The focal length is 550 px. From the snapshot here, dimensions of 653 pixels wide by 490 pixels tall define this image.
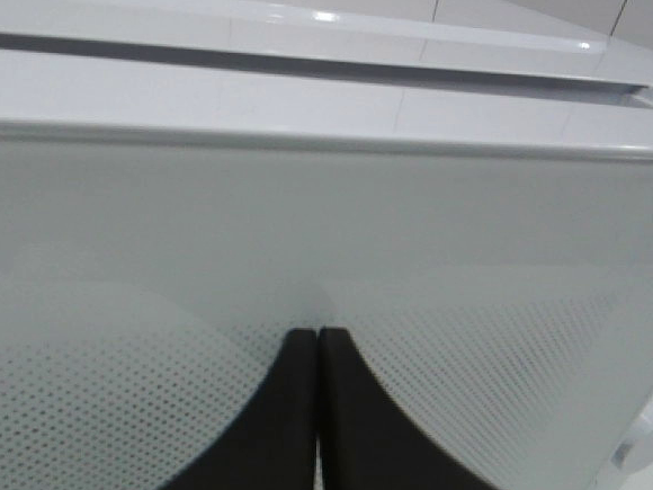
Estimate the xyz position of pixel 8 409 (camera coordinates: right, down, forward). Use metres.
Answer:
(-0.060, 0.031, 0.107)

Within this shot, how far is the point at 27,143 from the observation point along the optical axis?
8.6 centimetres

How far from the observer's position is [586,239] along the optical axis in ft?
0.445

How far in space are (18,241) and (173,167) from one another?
0.028m

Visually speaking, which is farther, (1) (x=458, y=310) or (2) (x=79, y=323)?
(1) (x=458, y=310)

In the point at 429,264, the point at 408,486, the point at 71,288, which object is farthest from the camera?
the point at 429,264

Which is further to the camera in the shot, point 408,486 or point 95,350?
point 95,350

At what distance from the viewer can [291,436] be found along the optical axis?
78 mm

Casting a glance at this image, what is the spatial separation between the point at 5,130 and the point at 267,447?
61 mm

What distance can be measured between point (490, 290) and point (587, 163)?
0.116ft

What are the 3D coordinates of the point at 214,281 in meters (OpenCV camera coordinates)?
(-0.022, 0.007, 0.109)

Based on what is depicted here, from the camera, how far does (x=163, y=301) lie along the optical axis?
10.7cm

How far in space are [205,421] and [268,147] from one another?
2.52 inches

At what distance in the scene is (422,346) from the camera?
13.6 cm

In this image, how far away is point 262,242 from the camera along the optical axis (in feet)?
0.355

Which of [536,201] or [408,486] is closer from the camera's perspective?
[408,486]

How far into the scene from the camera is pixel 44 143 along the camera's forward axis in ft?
0.286

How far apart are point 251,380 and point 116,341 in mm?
31

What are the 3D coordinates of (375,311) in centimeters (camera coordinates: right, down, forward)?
(1.1, 1.5, 12.6)

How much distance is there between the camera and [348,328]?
0.126m

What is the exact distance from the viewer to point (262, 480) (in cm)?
6.7

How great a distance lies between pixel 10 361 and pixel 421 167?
0.280 feet

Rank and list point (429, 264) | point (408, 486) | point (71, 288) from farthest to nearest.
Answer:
point (429, 264)
point (71, 288)
point (408, 486)
